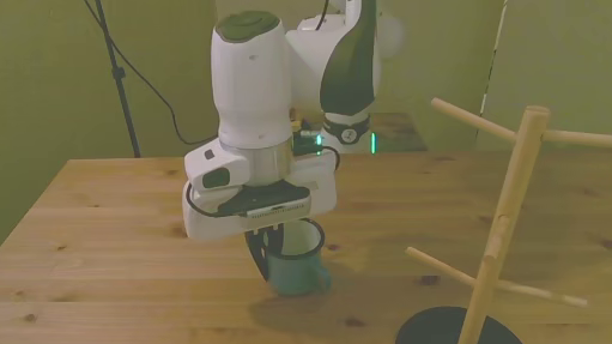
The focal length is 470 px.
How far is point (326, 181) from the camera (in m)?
0.60
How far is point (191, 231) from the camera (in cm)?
56.8
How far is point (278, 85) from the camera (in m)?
0.49
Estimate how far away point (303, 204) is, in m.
0.60
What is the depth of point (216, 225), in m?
0.58
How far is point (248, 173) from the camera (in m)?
0.53
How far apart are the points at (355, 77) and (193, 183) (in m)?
0.22
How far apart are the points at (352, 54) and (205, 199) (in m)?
0.24
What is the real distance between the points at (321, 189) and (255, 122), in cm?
14.6
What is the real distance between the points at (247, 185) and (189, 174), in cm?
7.0
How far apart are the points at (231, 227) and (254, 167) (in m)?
0.10
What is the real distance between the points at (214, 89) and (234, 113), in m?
0.03
